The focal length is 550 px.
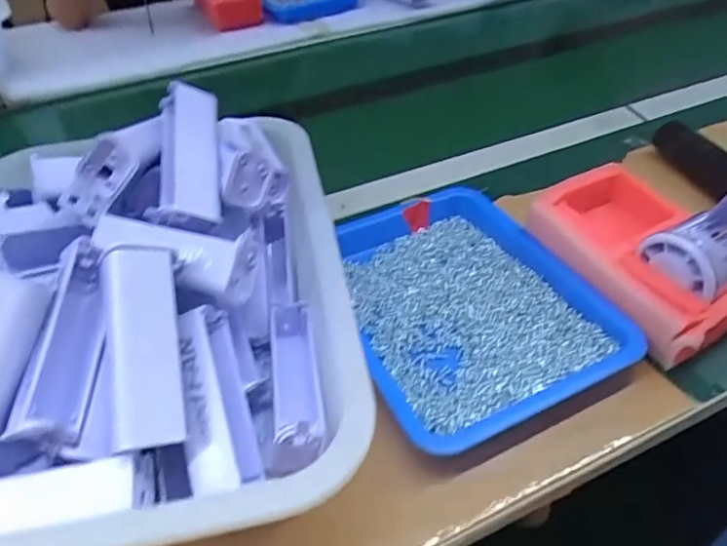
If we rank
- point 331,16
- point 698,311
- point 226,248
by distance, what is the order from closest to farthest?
point 226,248, point 698,311, point 331,16

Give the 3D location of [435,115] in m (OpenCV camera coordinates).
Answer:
(0.106, -0.233, 0.816)

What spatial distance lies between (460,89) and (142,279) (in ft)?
1.985

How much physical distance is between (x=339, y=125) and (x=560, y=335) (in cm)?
46.3

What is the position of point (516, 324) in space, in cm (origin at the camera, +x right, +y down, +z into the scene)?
(11.0, 3.7, 39.6)

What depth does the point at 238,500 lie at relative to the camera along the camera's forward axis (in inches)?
9.19

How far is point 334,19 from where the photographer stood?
0.815 meters

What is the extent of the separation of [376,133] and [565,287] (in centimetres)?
46.1

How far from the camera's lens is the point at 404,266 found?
0.449m

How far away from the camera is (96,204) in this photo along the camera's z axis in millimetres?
332

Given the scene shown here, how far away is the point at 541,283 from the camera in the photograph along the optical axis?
1.380 ft

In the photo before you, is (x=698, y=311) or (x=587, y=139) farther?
(x=587, y=139)

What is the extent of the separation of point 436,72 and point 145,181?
0.465 meters

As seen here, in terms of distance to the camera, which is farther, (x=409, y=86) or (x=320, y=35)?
(x=320, y=35)

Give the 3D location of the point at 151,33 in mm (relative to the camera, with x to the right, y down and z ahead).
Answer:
(-328, -370, 853)

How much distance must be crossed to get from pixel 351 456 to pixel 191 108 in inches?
9.31

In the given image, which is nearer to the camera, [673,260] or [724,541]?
[673,260]

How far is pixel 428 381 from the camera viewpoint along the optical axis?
0.369 m

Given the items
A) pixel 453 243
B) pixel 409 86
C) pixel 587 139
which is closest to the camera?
pixel 453 243

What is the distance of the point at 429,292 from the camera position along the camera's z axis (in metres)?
0.423

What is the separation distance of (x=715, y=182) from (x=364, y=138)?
17.37 inches

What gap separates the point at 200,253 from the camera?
30.6 cm

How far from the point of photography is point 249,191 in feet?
1.134
